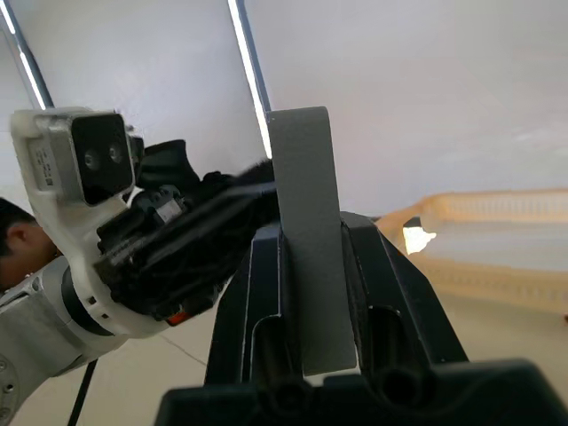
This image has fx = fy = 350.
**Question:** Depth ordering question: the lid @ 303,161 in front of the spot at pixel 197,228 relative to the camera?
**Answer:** Yes

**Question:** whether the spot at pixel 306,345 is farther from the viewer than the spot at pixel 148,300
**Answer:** No

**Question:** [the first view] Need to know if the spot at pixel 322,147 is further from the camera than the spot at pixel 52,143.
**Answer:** No

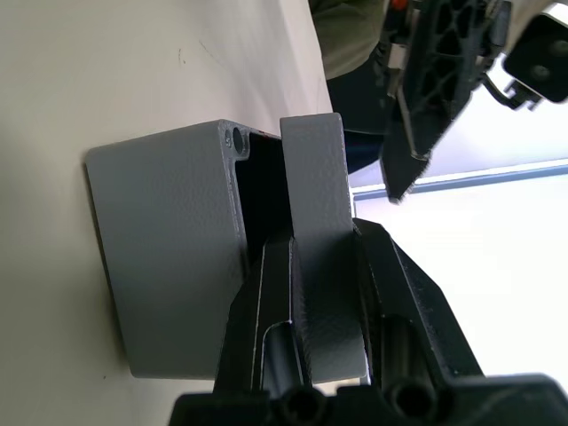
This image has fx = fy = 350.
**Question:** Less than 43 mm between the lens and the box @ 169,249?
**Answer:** No

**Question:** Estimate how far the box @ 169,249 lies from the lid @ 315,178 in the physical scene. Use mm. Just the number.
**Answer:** 44

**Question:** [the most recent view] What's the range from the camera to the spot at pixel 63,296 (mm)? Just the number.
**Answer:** 93

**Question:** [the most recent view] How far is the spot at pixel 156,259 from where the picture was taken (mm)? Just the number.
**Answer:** 97

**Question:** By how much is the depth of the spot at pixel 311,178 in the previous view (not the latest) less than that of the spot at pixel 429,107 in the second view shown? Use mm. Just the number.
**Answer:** 36

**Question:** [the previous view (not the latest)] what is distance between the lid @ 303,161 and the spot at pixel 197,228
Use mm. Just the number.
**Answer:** 64

